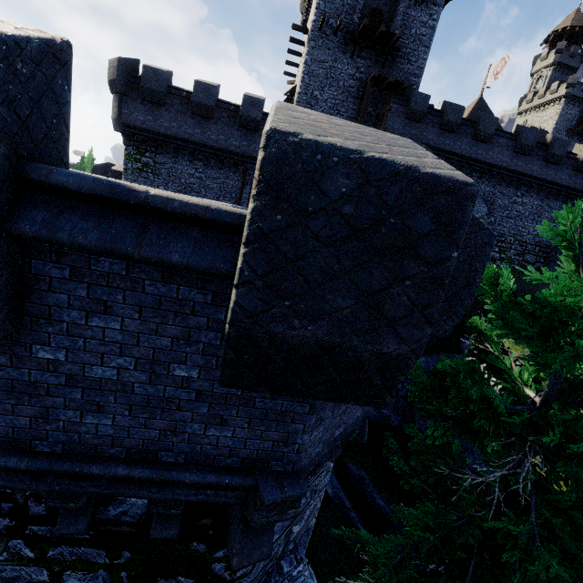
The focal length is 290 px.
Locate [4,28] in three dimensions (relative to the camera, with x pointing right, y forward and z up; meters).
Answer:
(-1.85, 1.87, 1.69)

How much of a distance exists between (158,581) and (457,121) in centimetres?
2924

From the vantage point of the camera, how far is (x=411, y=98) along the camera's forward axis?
72.2ft

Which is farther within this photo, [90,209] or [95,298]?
[95,298]

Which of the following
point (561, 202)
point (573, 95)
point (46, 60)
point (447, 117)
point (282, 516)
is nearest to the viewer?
point (46, 60)

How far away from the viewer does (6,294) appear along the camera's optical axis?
2145 millimetres

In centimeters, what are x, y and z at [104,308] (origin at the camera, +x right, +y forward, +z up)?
(-154, 240, -14)

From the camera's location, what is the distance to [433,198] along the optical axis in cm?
175

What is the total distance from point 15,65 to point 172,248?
1460 millimetres

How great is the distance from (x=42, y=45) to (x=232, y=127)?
1941 cm

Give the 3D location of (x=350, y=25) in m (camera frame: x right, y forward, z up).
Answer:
(4.55, 22.56, 20.55)

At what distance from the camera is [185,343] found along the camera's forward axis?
2568 millimetres

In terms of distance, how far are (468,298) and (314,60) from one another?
2585 cm

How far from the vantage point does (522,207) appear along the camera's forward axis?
26078 millimetres

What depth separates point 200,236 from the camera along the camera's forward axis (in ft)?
7.50

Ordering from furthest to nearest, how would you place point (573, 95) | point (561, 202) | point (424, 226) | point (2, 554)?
point (573, 95)
point (561, 202)
point (2, 554)
point (424, 226)

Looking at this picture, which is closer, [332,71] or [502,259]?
[332,71]

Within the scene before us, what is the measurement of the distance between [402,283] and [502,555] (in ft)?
18.8

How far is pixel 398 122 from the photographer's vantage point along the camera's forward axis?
74.3 ft

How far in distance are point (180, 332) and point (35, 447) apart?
1.76 metres

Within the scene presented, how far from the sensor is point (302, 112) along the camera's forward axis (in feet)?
7.68

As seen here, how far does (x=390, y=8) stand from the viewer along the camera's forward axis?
23.2 m

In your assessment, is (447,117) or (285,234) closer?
(285,234)
